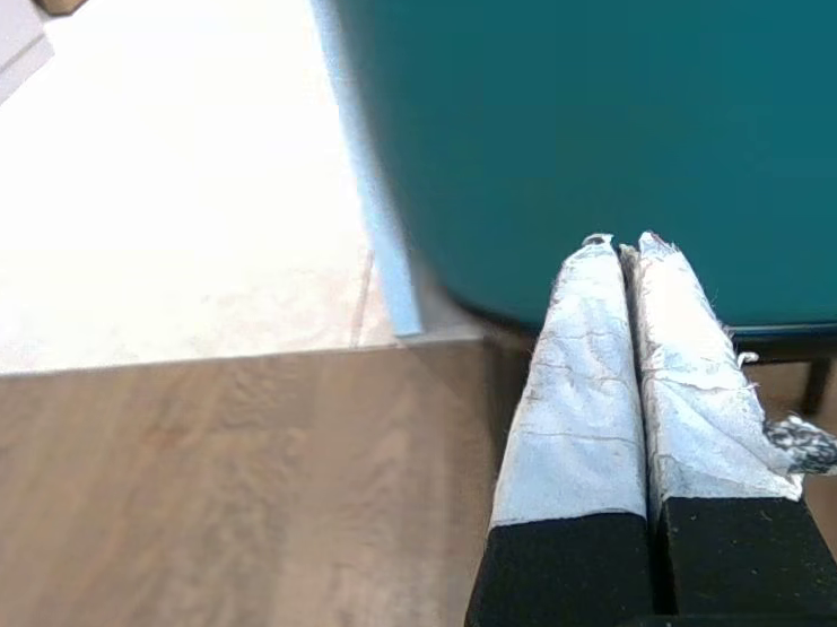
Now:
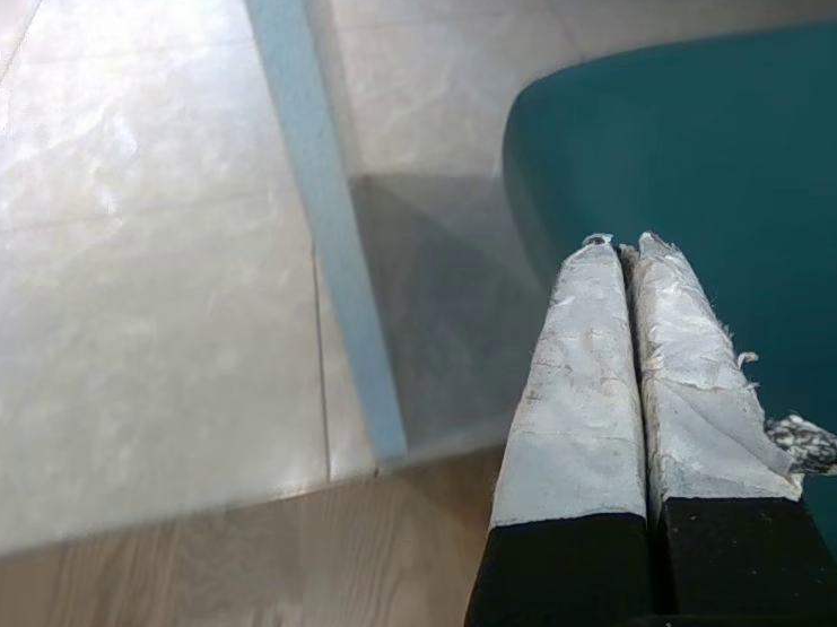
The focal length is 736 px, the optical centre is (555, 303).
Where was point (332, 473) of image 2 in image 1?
[359, 343]
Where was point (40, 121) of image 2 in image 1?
[200, 77]
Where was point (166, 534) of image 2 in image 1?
[220, 370]
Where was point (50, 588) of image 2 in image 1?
[129, 395]
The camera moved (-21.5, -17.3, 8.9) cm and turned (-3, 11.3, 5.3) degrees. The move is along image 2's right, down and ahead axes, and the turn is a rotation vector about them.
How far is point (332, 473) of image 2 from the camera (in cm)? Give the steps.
In image 1: (359, 343)
Lens distortion: small
Corrected for the turn = (359, 343) rotated by (3, -11.3, -5.3) degrees = (197, 332)
Parallax in y = 332 − 473 = -141 px
Pixels from centre = 332 − 303 = 29 px
Depth = (focal length × move down − pixels from centre × move ahead) ÷ parallax = (736 × (-17.3) − 29 × 8.9) ÷ (-141) = (-12732.8 − 258.1) ÷ (-141) = -12990.9 ÷ (-141) = 92.1 cm
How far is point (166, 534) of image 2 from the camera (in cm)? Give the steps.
In image 1: (220, 370)
Lens distortion: small
Corrected for the turn = (220, 370) rotated by (3, -11.3, -5.3) degrees = (34, 378)
Parallax in y = 378 − 534 = -156 px
Pixels from centre = 378 − 303 = 75 px
Depth = (focal length × move down − pixels from centre × move ahead) ÷ parallax = (736 × (-17.3) − 75 × 8.9) ÷ (-156) = (-12732.8 − 667.5) ÷ (-156) = -13400.3 ÷ (-156) = 85.9 cm
